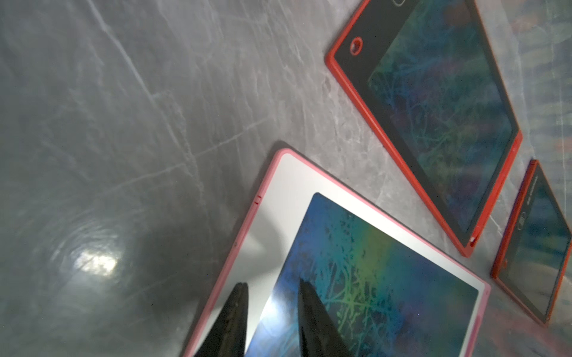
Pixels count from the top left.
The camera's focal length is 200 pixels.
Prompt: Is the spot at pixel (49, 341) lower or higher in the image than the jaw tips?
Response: Lower.

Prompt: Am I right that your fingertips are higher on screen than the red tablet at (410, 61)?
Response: No.

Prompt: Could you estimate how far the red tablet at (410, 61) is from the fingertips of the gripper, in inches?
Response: 6.4 in.

